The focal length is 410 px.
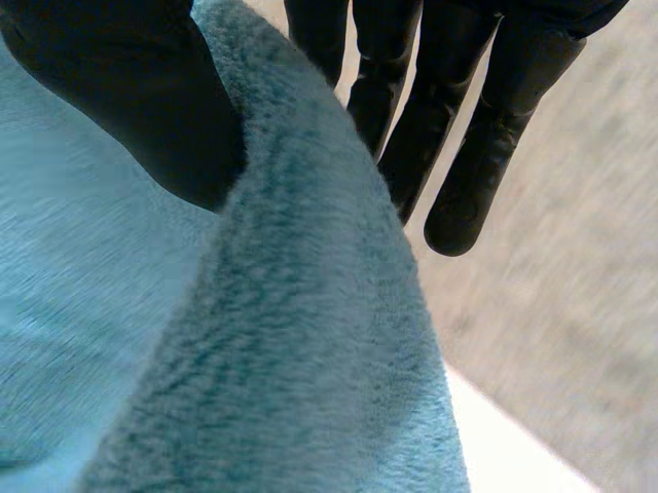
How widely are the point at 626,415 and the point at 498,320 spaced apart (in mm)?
189

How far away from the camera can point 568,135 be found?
1.706ft

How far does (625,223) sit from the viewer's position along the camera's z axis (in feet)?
1.635

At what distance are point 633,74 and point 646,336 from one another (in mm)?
321

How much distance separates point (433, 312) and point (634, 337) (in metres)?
0.255

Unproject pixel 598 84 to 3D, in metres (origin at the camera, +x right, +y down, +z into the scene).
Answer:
(0.341, -0.198, 0.499)

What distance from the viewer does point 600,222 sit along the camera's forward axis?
51.1 centimetres

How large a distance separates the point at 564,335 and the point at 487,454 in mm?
189

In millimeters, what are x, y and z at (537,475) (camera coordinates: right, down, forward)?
(271, 297, 513)

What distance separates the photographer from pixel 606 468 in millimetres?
533

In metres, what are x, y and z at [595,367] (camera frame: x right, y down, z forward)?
(0.356, 0.164, 0.529)

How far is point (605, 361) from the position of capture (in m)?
0.523

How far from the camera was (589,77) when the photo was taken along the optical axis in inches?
19.82

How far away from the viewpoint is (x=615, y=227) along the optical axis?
504 millimetres

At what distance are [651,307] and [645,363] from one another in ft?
0.234

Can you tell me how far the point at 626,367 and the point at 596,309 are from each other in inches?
3.11

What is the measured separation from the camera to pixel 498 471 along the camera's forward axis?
1.594 ft

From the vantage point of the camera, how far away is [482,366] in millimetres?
600
